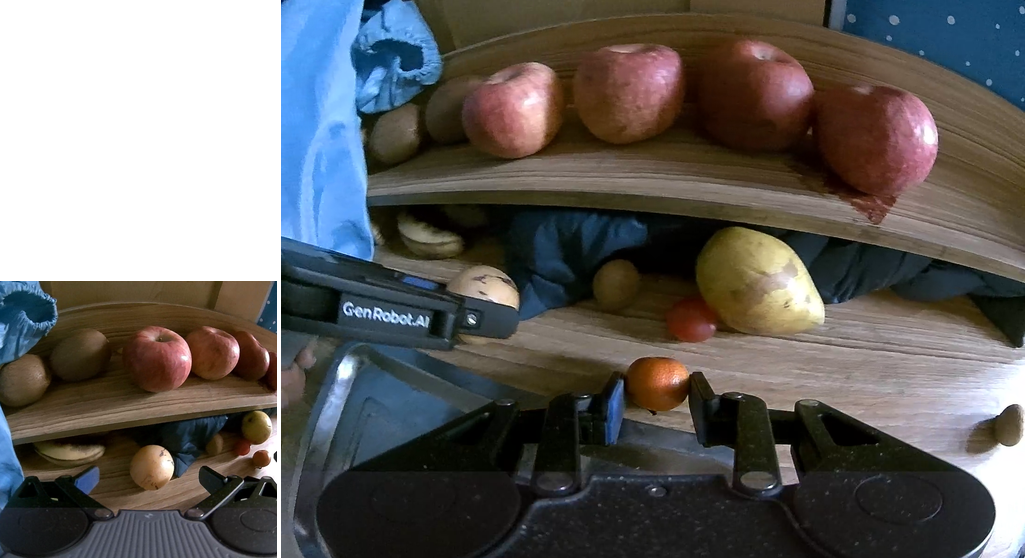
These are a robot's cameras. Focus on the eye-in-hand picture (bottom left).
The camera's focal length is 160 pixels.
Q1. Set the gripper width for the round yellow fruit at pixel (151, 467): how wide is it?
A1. Looks like 4.5 cm.

